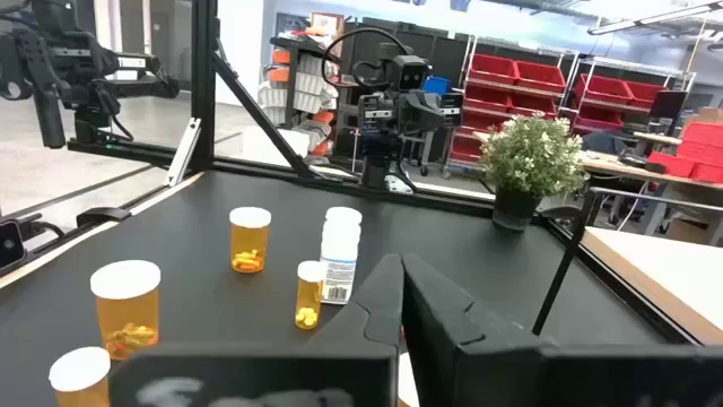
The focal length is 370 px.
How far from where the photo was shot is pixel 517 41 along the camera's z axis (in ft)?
14.317

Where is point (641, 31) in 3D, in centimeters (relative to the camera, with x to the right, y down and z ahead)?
(325.9, -204.4, 424.2)

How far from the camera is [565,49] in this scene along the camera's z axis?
435.1 centimetres

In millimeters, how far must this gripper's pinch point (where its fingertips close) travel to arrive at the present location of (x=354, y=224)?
280

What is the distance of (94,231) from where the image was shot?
1.507 ft

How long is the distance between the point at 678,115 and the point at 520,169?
4193 mm

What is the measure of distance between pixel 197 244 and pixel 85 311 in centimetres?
15.3

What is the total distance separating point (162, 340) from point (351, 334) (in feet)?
1.027

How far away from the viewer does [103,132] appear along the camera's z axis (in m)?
0.753

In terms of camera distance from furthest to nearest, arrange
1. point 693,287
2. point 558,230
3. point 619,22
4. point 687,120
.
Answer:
point 619,22, point 687,120, point 558,230, point 693,287

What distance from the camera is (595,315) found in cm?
45.4

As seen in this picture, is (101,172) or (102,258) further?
(101,172)

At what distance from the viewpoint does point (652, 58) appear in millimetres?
4301

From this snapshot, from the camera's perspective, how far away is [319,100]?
9.068 feet

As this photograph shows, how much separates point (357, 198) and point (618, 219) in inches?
144.59

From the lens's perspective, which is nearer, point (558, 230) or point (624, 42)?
point (558, 230)

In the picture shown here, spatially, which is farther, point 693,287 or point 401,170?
point 401,170

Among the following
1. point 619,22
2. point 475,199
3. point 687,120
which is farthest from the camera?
point 619,22

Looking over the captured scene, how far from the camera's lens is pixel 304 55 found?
2660 mm

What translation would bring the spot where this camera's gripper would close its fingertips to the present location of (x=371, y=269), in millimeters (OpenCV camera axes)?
(0, 65, 367)

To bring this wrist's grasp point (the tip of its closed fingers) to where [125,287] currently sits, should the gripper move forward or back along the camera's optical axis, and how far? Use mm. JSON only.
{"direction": "forward", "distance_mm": 159}

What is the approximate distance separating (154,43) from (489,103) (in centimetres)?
414.9

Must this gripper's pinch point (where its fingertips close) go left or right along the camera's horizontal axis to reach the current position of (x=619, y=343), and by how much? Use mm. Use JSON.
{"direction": "right", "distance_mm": 278}

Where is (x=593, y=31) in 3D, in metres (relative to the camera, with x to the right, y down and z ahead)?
(2.679, -2.026, 4.206)

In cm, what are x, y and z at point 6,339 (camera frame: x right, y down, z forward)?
(-27.9, 10.5, 28.4)

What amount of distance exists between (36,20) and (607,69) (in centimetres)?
531.5

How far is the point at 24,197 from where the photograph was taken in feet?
7.569
